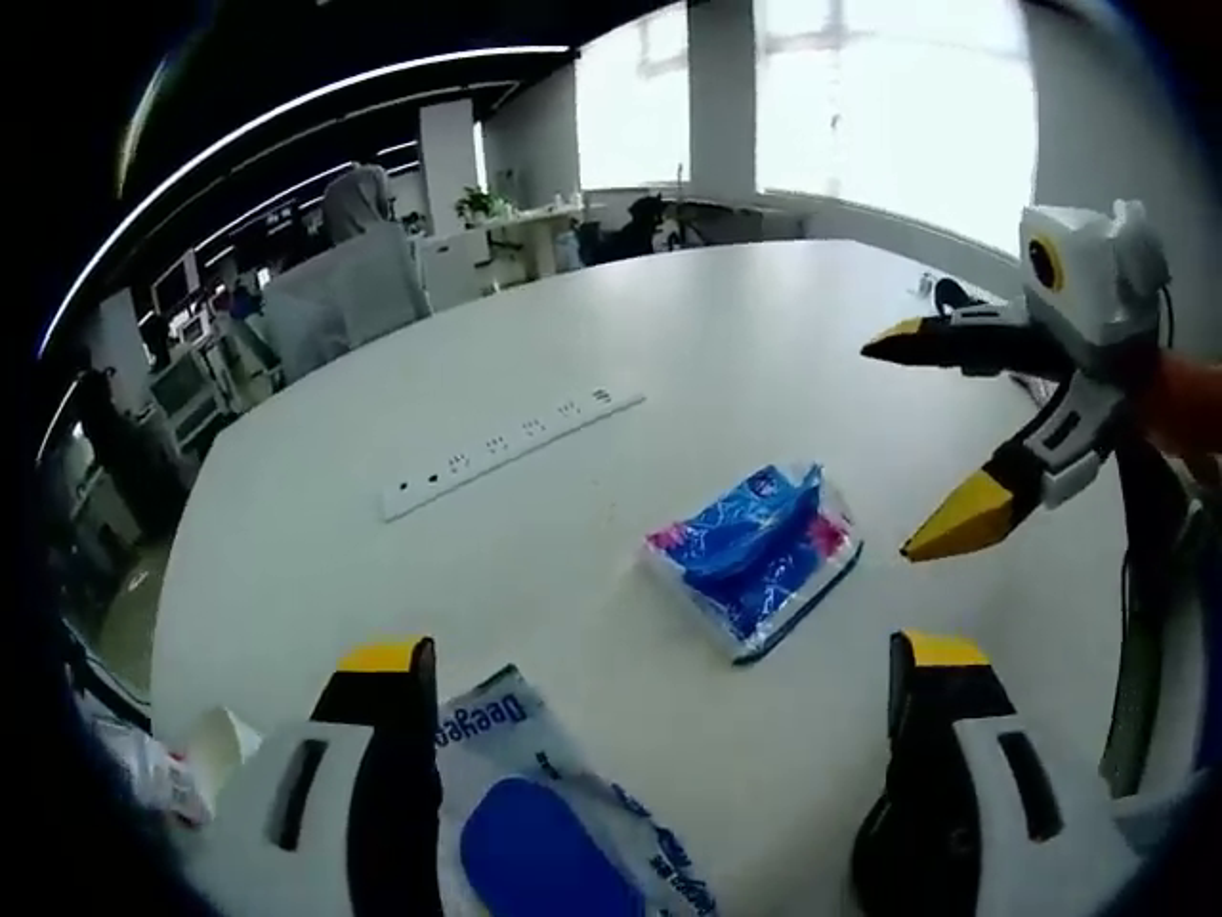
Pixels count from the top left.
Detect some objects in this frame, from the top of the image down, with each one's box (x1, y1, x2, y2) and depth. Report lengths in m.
1. green potted plant: [454, 185, 506, 227]; 2.556 m
2. white power strip: [382, 388, 645, 522]; 0.329 m
3. blue white plastic package: [645, 462, 861, 665]; 0.239 m

